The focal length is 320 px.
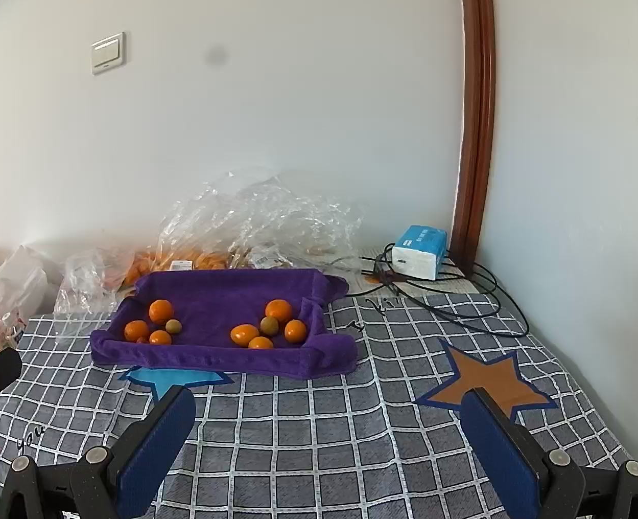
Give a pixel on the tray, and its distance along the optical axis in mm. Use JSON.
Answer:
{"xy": [220, 356], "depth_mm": 377}

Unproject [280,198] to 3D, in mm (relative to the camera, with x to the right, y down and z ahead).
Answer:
(-79, -126, 638)

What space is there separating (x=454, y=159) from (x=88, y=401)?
84.1 cm

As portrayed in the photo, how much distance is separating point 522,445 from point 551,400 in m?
0.369

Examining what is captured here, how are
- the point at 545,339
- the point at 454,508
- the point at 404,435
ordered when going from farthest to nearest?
the point at 545,339, the point at 404,435, the point at 454,508

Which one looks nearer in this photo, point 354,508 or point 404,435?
point 354,508

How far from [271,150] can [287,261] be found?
9.42 inches

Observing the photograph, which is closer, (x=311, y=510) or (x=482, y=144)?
(x=311, y=510)

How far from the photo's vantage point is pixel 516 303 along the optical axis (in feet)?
1.790

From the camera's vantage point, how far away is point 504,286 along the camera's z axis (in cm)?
59.0

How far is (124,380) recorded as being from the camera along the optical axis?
0.360 metres

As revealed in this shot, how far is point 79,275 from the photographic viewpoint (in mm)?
508

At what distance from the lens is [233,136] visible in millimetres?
605

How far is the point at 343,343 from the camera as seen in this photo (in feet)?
1.246

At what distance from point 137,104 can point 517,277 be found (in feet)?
2.864

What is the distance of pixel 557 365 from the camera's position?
1.175ft

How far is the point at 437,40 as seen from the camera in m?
0.541

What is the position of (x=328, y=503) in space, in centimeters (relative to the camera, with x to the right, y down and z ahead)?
(0.8, 22.3, 22.7)
